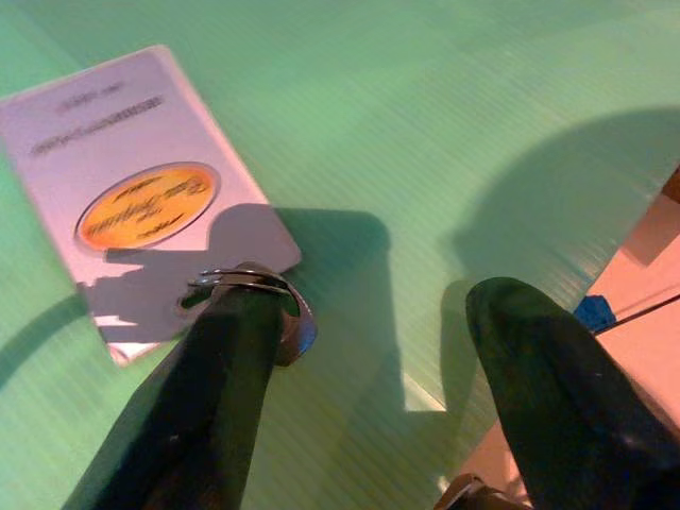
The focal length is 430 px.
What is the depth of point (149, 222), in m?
0.12
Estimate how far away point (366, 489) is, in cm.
9.8
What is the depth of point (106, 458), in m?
0.06
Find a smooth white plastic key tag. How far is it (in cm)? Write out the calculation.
Location: (126, 159)
Edges: (51, 238), (230, 145)
Apparent size = √((230 − 51)² + (238 − 145)²) = 202 px
True size ≈ 5.5 cm
Distance from the camera = focal length × true size ÷ apparent size = 430 × 5.5 ÷ 202 = 11.7 cm
